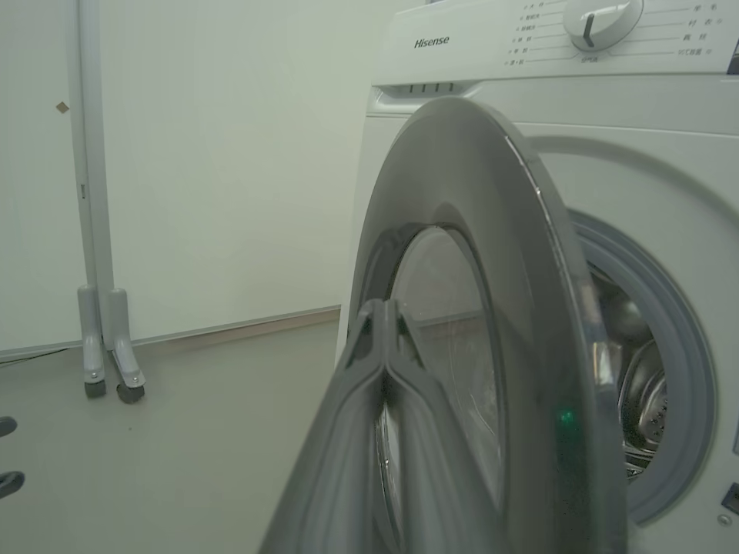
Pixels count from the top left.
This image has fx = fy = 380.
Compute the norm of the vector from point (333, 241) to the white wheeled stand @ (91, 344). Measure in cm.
71.1
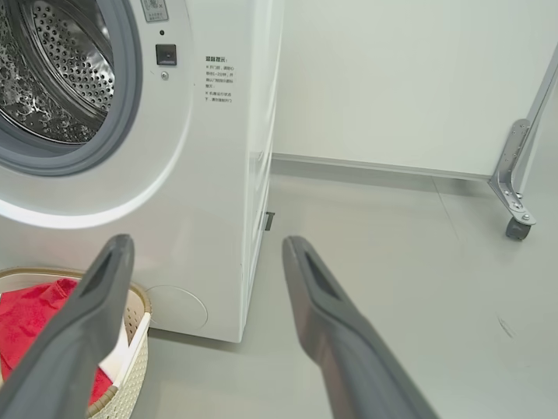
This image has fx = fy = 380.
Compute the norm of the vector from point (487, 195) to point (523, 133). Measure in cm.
18.9
